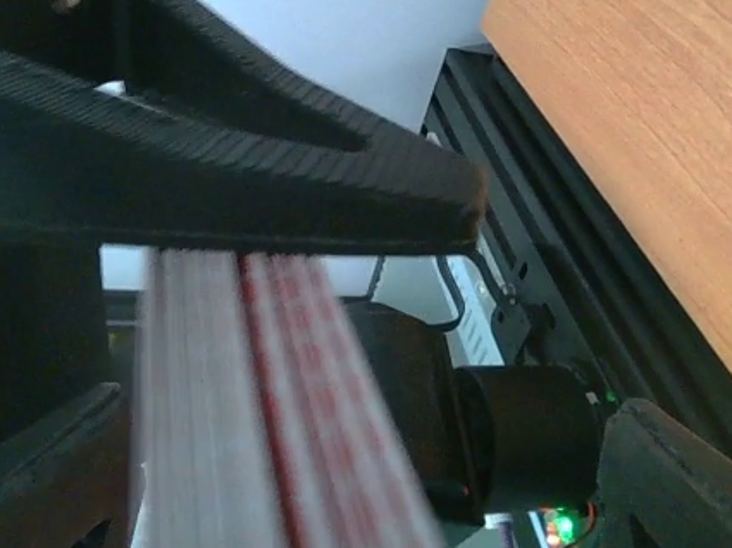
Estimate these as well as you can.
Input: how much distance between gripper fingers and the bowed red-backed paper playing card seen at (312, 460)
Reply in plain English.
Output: 4.6 centimetres.
